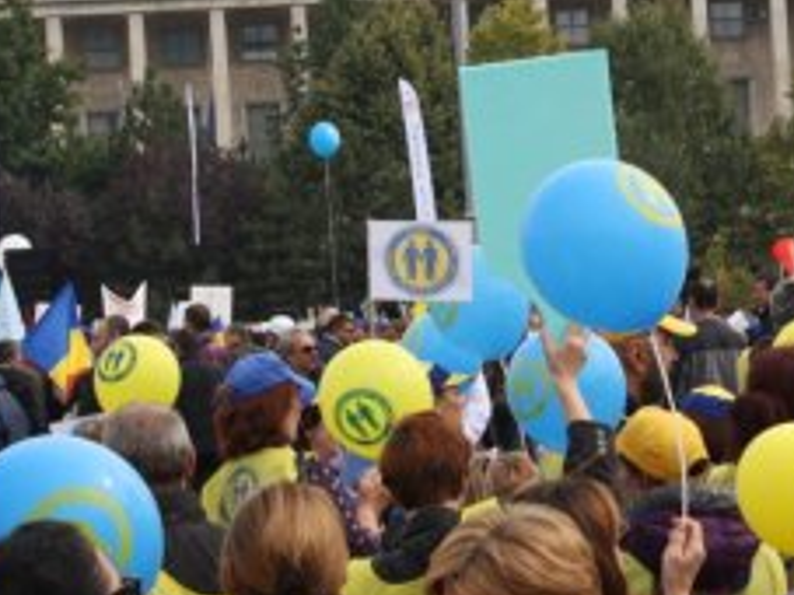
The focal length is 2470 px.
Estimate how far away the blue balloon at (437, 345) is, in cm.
970.3
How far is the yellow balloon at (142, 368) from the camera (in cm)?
895.3
